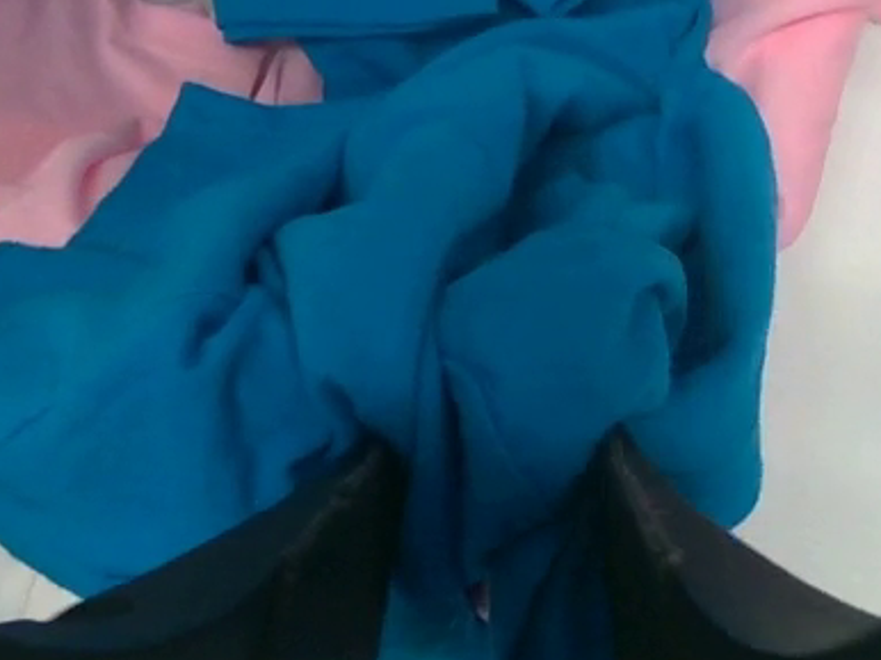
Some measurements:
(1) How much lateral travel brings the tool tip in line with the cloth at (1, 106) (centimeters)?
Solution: My estimate is 14.8 cm to the left.
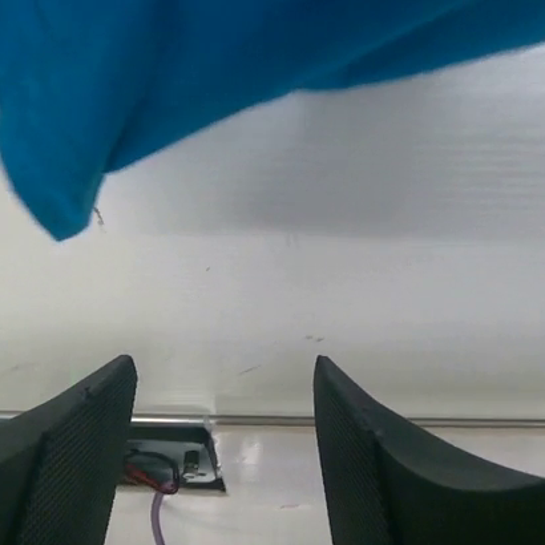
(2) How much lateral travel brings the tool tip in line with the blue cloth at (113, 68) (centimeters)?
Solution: My estimate is 3.1 cm to the left.
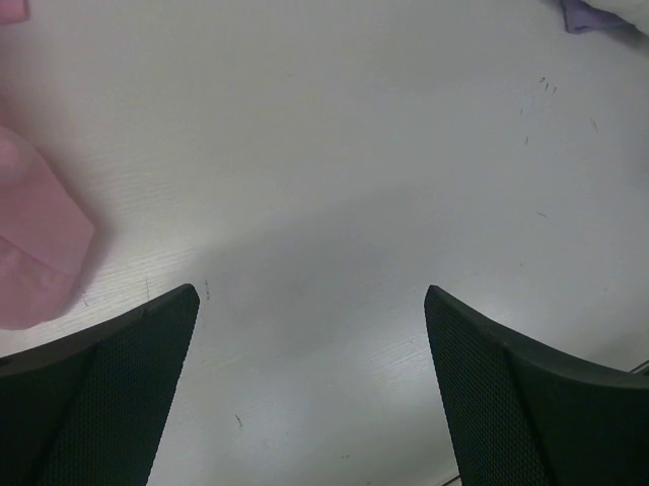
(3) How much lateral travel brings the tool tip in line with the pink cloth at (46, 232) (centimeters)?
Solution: My estimate is 19.5 cm to the left.
